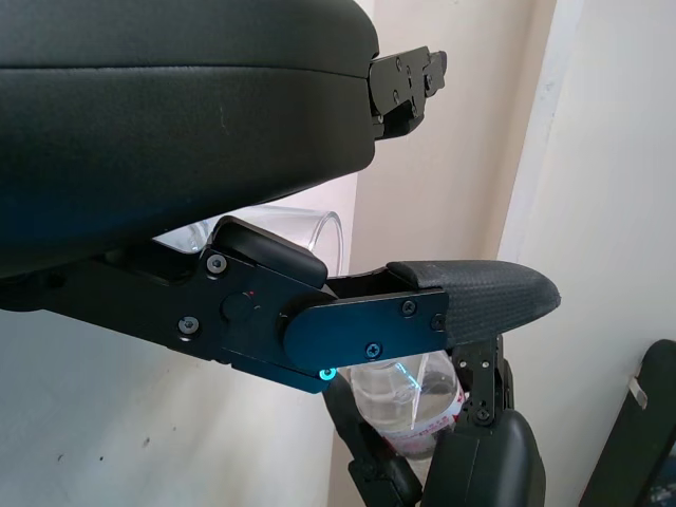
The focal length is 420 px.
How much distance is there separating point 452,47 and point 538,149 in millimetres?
174

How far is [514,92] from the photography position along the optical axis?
534 mm

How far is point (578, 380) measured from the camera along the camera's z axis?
695 millimetres

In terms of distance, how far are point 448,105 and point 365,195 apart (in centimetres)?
17.2

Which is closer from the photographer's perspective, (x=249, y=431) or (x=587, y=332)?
(x=249, y=431)

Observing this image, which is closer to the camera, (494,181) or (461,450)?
(461,450)

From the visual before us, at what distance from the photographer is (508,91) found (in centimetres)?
53.6

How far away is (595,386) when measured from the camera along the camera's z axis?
0.696 metres

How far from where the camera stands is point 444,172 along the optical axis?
0.593 meters

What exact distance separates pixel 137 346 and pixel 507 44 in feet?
1.793

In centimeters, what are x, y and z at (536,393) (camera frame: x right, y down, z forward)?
(34.8, 25.2, 72.1)

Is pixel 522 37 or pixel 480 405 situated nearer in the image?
pixel 480 405

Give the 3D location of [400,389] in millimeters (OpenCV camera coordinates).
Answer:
(31, 69, 203)

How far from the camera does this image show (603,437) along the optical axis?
0.728m

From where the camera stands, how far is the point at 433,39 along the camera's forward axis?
53.7 cm

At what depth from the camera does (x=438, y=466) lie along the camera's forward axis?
0.188 m

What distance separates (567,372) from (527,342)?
8.6 centimetres
